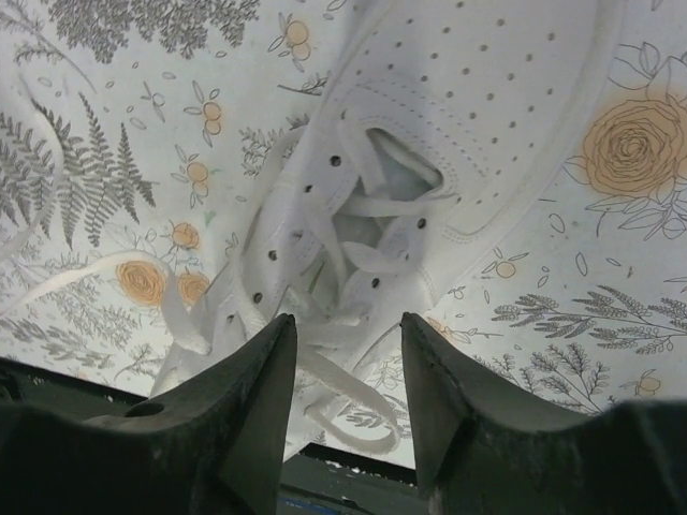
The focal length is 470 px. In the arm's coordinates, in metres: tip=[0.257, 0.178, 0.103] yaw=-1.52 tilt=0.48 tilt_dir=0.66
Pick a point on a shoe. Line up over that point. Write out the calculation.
Shoe: pixel (438, 138)
Spot straight below the gripper: (358, 298)
Error right in the picture ~ 0.021 m
Error up in the picture ~ 0.051 m
Picture right, in the arm's axes = (cos(yaw), sin(yaw)) = (cos(-1.52), sin(-1.52)) = (0.051, -0.999)
Picture up, in the arm's axes = (-sin(yaw), cos(yaw)) = (0.999, 0.051)
Move = error right * picture right + error up * picture up = 0.021 * (0.051, -0.999) + 0.051 * (0.999, 0.051) = (0.052, -0.018) m
Goal = tip + move = (0.257, 0.178) + (0.052, -0.018) = (0.309, 0.160) m
Length of the move = sqrt(0.052**2 + (-0.018)**2) = 0.055 m
Already lined up (within 0.02 m)? 0.055 >= 0.02, so no
